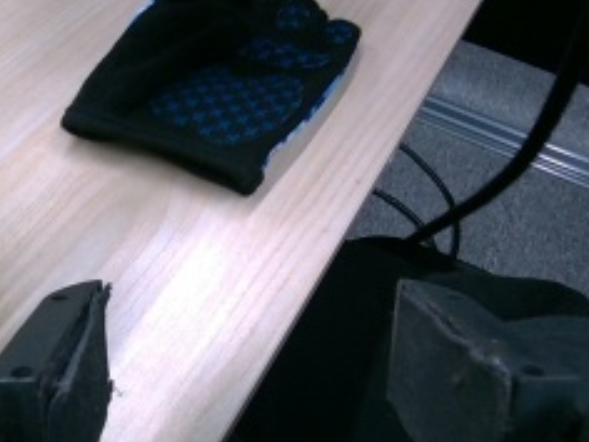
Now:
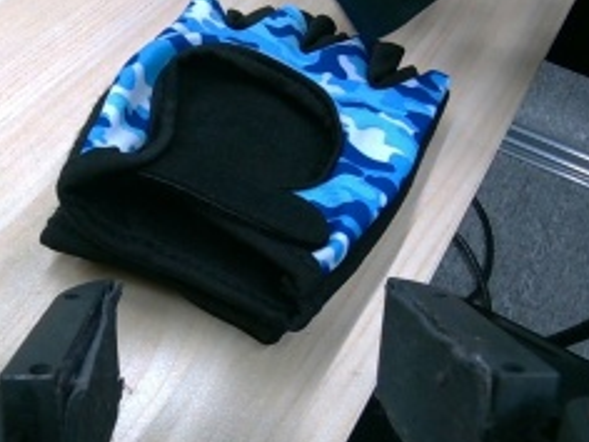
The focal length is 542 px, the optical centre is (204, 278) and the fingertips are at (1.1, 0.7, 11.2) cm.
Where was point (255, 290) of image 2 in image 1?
[230, 158]
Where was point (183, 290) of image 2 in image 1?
[179, 162]
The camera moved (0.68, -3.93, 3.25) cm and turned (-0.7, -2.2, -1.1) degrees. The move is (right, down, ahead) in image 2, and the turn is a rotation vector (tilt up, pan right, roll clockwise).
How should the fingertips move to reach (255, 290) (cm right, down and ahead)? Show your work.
Same point in image 1: (230, 158)
Lens distortion: small
Without the rotation = (230, 158) rotated by (0.7, 2.2, 1.1) degrees = (253, 151)
Parallax in y = 151 − 290 = -139 px
Pixels from centre = 151 − 278 = -127 px
Depth = (focal length × move down − pixels from centre × move ahead) / parallax = (542 × (-3.93) − (-127) × 3.25) / (-139) = (-2130.06 − (-412.75)) / (-139) = -1717.31 / (-139) = 12.4 cm
Right of the camera = (x − centre x) × depth / focal length = (255 − 204) × 12.4 / 542 = 1.2 cm
Down from the camera = (y − centre y) × depth / focal length = (290 − 278) × 12.4 / 542 = 0.3 cm
Offset = (right, down, depth) − fingertips = (1.2, 0.3, 12.4) − (1.1, 0.7, 11.2) = (0.1, -0.4, 1.2) cm
Would the fingertips close on that exact spot? maybe
